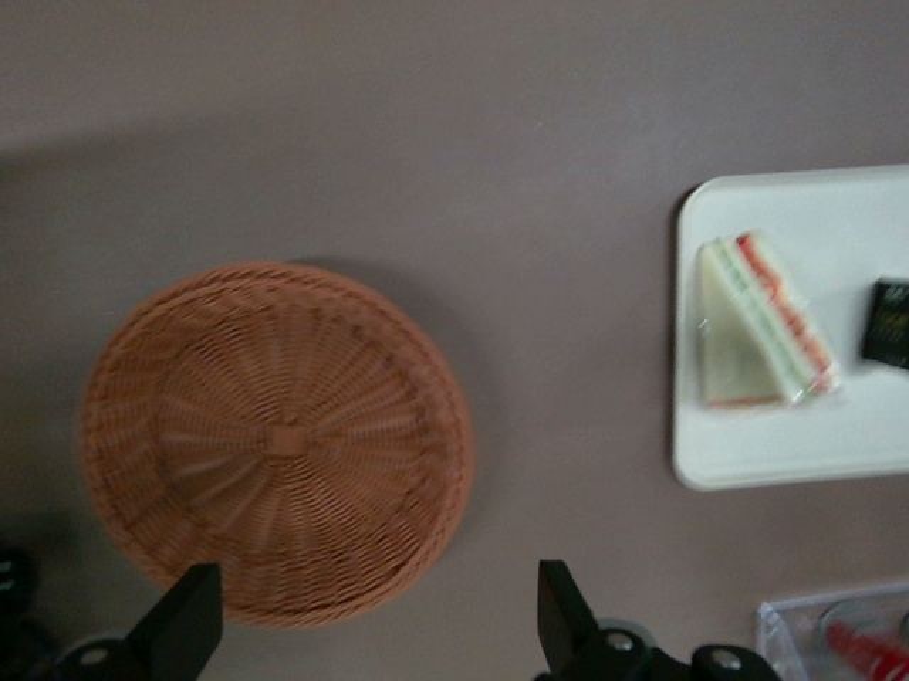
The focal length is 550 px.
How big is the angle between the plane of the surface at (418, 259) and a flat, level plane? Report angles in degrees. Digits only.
0

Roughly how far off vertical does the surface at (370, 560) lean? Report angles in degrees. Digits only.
39

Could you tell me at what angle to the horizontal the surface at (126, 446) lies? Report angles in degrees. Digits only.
57

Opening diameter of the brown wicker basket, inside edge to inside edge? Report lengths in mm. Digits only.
271

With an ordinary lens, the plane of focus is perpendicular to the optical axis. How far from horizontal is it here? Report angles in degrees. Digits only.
12

